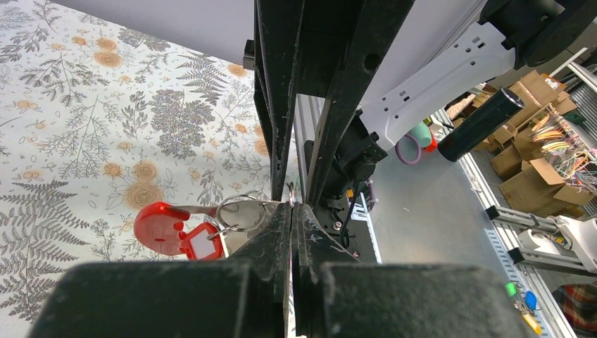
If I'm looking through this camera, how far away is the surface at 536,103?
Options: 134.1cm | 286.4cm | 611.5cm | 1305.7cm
286.4cm
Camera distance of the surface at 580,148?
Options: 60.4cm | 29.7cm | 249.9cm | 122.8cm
249.9cm
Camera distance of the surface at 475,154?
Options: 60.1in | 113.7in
113.7in
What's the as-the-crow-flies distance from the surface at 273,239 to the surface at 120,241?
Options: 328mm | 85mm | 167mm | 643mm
328mm
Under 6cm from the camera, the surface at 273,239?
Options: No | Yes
No
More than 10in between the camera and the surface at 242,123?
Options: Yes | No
Yes
